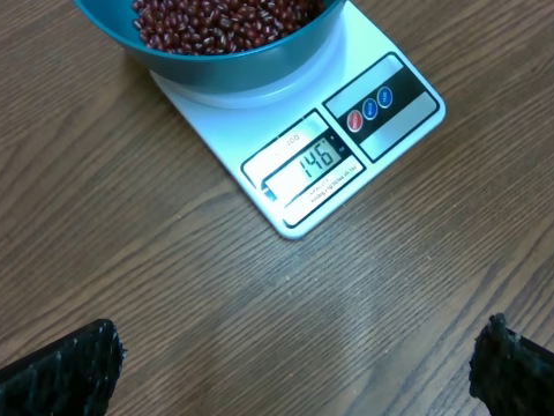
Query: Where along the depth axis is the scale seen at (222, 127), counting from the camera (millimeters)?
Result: 261 millimeters.
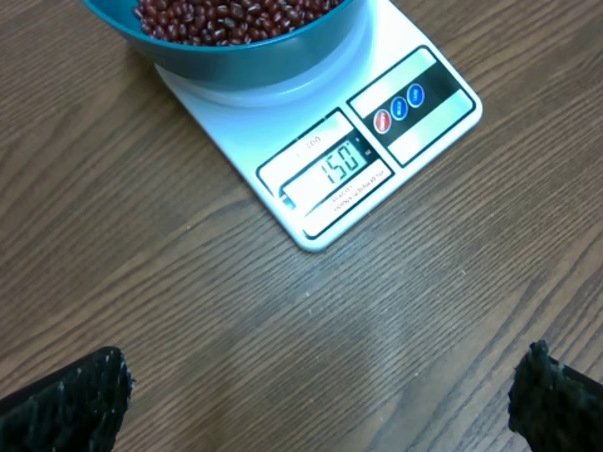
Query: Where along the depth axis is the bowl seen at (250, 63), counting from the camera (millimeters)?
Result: 192 millimeters.
